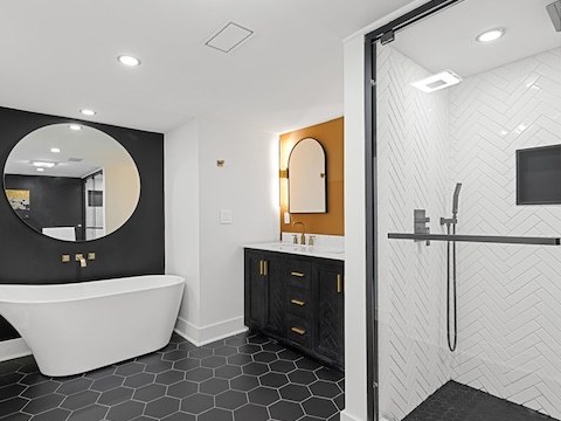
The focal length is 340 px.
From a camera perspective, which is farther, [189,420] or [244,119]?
[244,119]

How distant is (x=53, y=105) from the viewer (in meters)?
3.14

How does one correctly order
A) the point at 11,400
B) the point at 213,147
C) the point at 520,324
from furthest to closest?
the point at 213,147, the point at 11,400, the point at 520,324

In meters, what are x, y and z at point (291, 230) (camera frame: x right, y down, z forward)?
(0.13, 0.25, 4.14)

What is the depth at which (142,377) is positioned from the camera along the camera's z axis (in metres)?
2.70

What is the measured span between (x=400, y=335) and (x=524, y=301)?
26.8 inches

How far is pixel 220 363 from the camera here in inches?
116

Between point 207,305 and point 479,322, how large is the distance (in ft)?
8.08

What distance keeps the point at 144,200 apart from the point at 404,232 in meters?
3.08

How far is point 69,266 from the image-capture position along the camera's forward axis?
350 centimetres

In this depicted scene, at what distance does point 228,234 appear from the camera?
147 inches

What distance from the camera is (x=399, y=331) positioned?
2030mm

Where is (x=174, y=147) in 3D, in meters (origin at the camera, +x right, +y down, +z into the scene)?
(-1.23, -0.72, 3.96)

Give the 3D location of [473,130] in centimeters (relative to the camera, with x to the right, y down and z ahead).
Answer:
(109, -45, 197)

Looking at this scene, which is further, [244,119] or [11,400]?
[244,119]

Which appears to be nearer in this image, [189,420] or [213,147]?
[189,420]

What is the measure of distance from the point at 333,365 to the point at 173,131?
9.94 ft

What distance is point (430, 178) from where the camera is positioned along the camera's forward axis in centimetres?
204

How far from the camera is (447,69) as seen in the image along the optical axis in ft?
6.48

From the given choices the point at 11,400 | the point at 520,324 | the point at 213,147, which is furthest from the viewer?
the point at 213,147

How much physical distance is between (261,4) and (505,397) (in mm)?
2489

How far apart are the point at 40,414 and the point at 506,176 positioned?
321 cm

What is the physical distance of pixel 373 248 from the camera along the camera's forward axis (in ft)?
6.43
